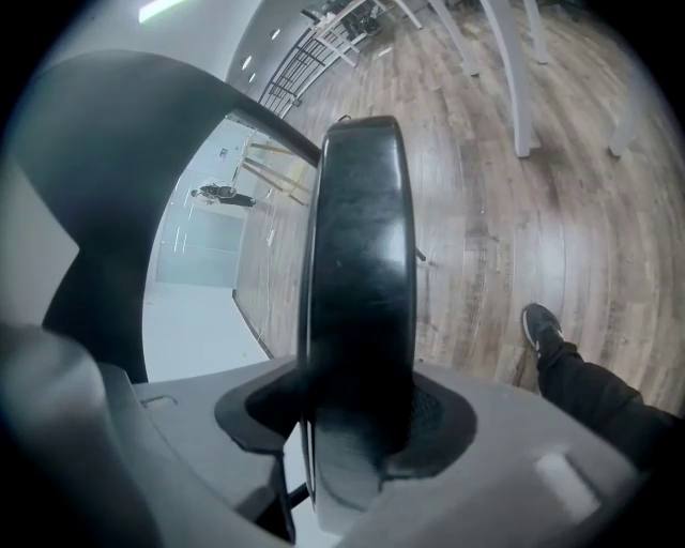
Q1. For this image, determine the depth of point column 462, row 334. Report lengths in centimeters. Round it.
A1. 53 centimeters

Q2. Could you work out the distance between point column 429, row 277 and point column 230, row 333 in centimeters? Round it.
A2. 259 centimeters

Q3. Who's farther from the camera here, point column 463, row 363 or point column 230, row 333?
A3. Point column 230, row 333

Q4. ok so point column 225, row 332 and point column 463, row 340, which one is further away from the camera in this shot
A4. Point column 225, row 332

